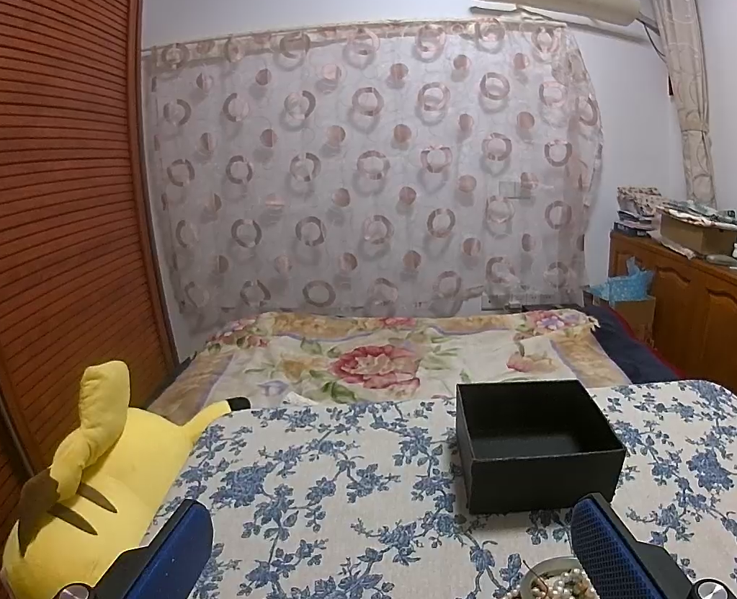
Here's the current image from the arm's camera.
the surface at (369, 11) compared to the surface at (589, 232), nearer	surface at (369, 11)
the surface at (329, 292) depth (feet)	7.5
distance the surface at (617, 207) to the surface at (329, 292) (feet)	5.5
depth to the surface at (617, 207) (feet)	7.2
est. distance the surface at (346, 288) to the surface at (549, 61) (feet)	5.3
